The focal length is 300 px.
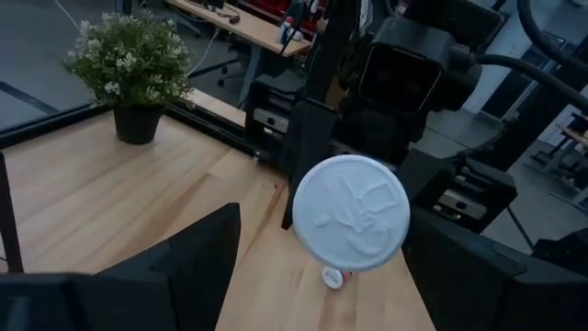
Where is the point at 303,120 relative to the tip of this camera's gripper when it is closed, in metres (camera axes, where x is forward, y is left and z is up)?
(0.080, 0.005, 0.049)

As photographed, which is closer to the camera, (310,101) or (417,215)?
(417,215)

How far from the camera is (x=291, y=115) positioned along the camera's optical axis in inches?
7.87

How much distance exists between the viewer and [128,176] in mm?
486

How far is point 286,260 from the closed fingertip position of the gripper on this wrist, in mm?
380

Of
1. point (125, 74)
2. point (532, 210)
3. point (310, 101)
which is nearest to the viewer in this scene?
point (310, 101)

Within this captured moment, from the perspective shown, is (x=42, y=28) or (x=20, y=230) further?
(x=42, y=28)

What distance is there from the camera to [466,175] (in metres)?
0.191

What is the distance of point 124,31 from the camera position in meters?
0.453

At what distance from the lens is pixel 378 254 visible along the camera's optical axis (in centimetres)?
10.0

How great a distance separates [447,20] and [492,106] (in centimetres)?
602.1

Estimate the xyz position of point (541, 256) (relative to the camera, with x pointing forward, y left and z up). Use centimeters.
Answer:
(62.8, -52.5, -18.9)

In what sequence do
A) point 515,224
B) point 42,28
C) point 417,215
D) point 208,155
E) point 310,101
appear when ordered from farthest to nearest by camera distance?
point 515,224, point 42,28, point 208,155, point 310,101, point 417,215

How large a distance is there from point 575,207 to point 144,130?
5.536m

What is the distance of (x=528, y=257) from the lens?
0.068 m

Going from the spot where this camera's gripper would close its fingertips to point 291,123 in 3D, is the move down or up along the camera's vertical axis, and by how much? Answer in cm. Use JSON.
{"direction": "up", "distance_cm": 4.9}

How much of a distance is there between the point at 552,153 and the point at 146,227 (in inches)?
242.45

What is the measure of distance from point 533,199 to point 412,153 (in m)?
4.678

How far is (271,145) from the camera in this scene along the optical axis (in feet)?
0.796

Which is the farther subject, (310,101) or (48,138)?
(48,138)

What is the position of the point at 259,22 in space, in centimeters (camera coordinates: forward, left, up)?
(244.0, 29.8, 120.0)

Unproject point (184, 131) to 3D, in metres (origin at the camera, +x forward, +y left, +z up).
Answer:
(0.655, 0.246, 0.082)

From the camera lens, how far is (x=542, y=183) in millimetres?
4473

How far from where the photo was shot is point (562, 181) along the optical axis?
4475 millimetres

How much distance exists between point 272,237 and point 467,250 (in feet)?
1.454

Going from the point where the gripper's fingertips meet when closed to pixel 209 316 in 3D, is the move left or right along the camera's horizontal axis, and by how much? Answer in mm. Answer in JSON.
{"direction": "left", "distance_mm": 33}

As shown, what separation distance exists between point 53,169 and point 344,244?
508mm
